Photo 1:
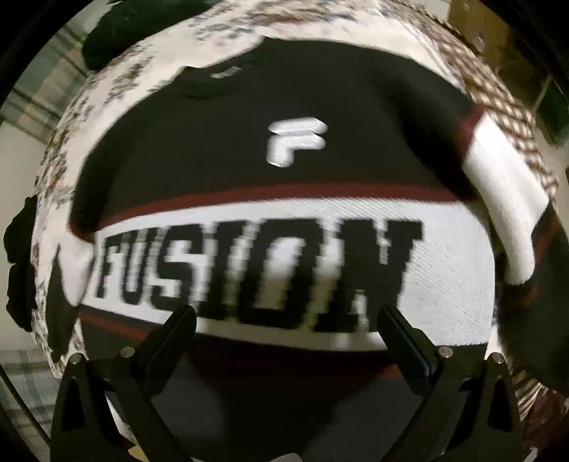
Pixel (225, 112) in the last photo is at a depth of 21.1 centimetres.
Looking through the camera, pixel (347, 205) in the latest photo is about 16.2 centimetres away.
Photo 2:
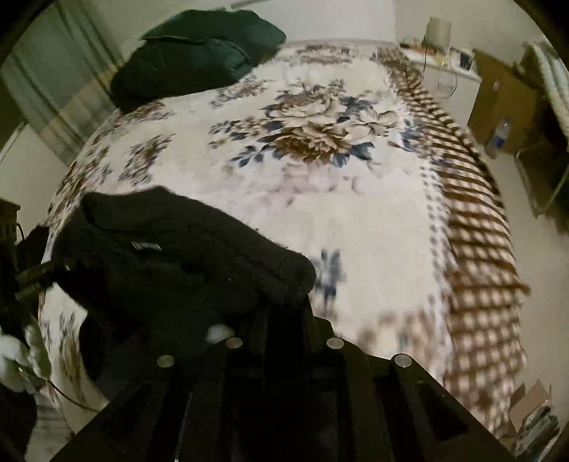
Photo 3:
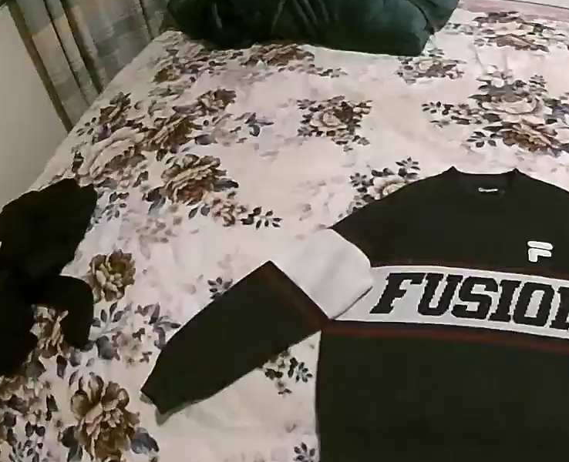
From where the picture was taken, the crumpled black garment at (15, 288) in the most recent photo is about 90.9 centimetres away.
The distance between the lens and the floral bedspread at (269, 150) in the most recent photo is 110.3 centimetres.
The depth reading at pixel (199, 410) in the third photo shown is 73.9 centimetres.
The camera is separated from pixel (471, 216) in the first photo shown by 13.4 centimetres.
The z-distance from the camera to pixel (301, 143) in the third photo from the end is 18.0 centimetres.
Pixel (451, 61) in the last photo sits 126.9 centimetres from the camera.
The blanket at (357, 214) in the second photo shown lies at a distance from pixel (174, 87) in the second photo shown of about 98.1 centimetres.
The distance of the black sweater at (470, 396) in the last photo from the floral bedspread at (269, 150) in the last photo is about 71.7 centimetres.
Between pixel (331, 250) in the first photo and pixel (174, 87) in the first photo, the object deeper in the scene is pixel (174, 87) in the first photo.
